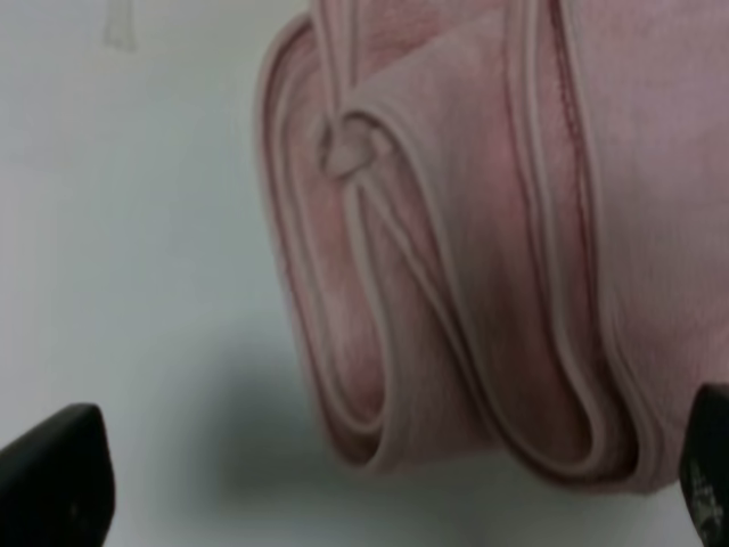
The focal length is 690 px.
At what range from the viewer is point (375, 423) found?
212 millimetres

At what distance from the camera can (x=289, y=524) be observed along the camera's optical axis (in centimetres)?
22.1

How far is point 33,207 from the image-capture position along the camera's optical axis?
0.198m

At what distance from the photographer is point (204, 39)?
0.214m

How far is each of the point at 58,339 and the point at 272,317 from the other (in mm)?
62

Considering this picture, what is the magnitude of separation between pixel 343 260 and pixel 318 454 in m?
0.064

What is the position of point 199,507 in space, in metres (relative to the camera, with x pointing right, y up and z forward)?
(-0.049, -0.071, 0.211)

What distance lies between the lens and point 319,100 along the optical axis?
0.211m

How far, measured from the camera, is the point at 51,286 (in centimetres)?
19.9

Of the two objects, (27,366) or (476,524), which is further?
(476,524)

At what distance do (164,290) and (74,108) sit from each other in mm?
58

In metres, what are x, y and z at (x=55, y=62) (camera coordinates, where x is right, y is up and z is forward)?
(-0.089, 0.060, 0.201)

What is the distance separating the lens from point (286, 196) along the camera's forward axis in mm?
213

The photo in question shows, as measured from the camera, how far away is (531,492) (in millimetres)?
248

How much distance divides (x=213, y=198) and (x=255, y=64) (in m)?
0.044

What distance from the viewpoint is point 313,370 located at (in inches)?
8.54

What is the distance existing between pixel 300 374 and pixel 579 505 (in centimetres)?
11.5

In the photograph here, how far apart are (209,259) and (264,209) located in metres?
0.023

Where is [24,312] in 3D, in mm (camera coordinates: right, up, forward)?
(-95, -12, 196)
